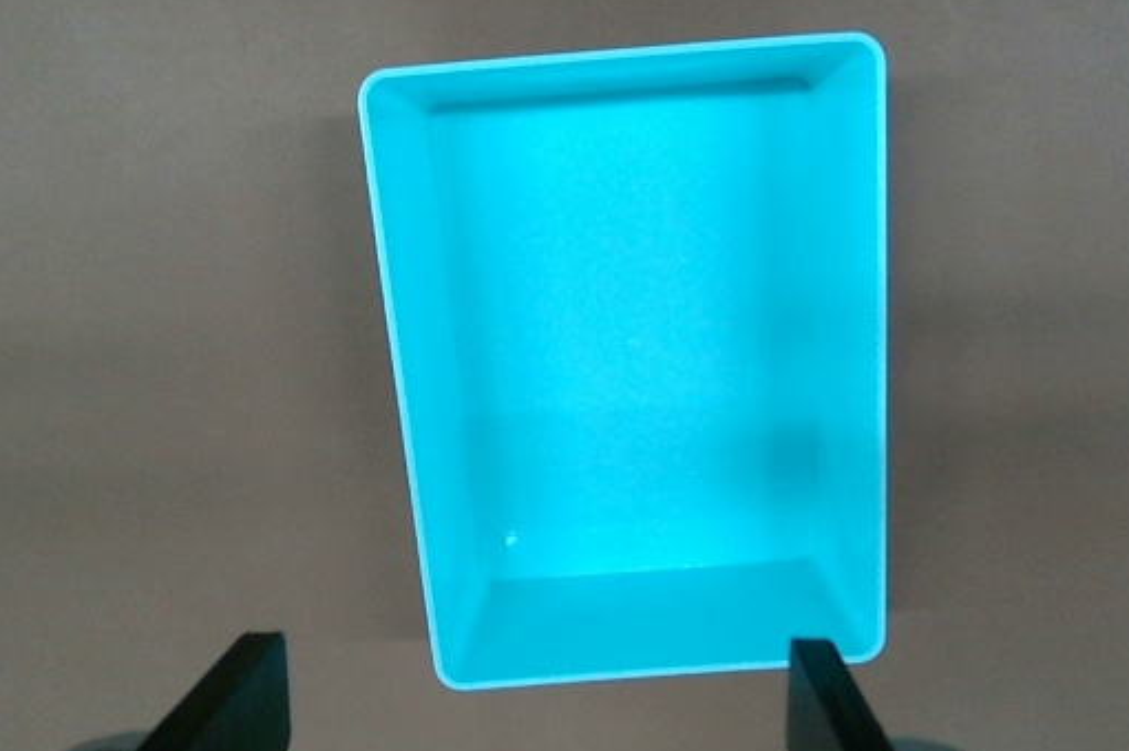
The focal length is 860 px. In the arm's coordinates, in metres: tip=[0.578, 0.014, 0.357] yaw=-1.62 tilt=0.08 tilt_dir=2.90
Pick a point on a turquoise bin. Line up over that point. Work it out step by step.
Turquoise bin: at (632, 237)
Going straight down, the gripper lands at: (584, 348)
Offset right in the picture ≈ 0.026 m
Offset up in the picture ≈ 0.058 m
Picture right, in the arm's axes = (cos(yaw), sin(yaw)) = (cos(-1.62), sin(-1.62)) = (-0.049, -0.999)
Picture up, in the arm's axes = (-sin(yaw), cos(yaw)) = (0.999, -0.049)
Move = offset right · picture right + offset up · picture up = 0.026 · (-0.049, -0.999) + 0.058 · (0.999, -0.049) = (0.057, -0.029) m
Target = tip + move = (0.578, 0.014) + (0.057, -0.029) = (0.635, -0.015) m
Length of the move = √(0.057² + (-0.029)²) = 0.064 m
Already lined up (within 0.02 m)? 0.064 ≥ 0.02, so no
